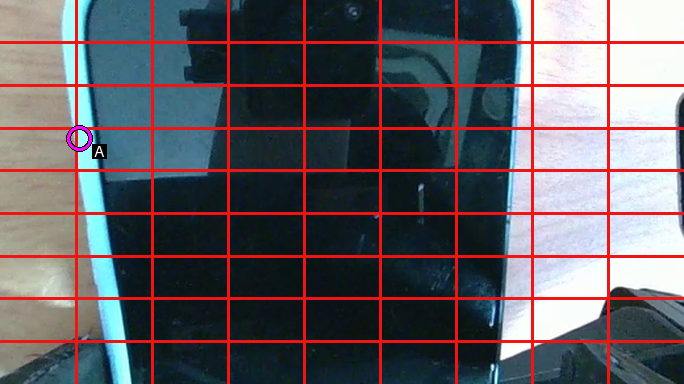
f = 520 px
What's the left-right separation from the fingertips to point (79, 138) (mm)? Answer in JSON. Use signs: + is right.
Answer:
{"right_mm": -39}
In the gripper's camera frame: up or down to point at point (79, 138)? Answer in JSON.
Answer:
{"result": "up"}
